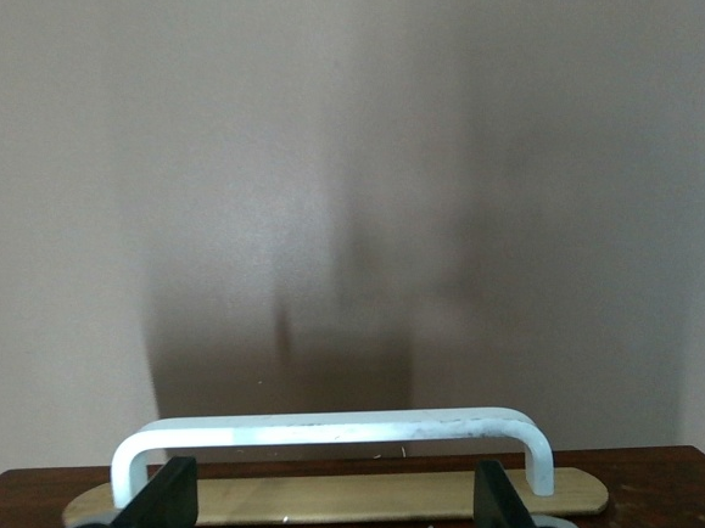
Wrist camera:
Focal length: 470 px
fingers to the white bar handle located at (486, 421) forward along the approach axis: 0.6 inches.
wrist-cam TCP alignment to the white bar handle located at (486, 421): 2.2 inches right and 0.5 inches up.
